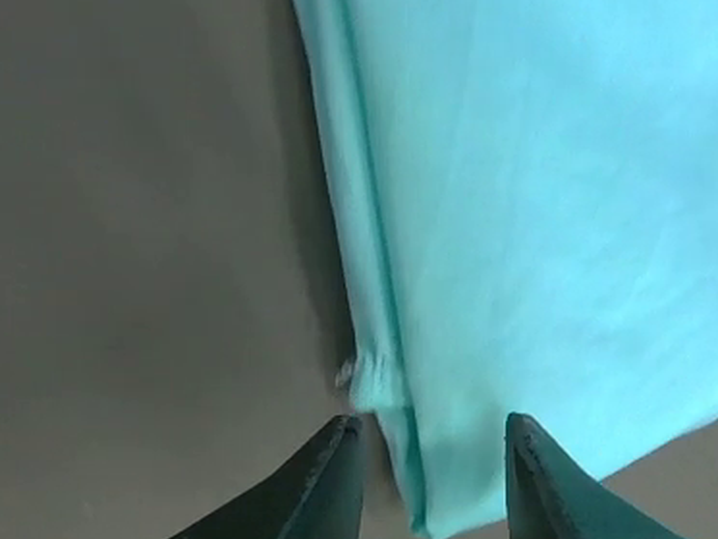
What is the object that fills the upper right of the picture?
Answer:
It is a piece of light blue fabric.
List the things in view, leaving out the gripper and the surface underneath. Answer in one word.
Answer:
Cloth
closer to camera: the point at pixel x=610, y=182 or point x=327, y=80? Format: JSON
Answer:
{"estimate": "point x=327, y=80"}
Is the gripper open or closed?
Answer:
The gripper is open, with a gap between its two fingers.
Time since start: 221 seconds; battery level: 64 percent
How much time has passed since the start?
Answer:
221 seconds
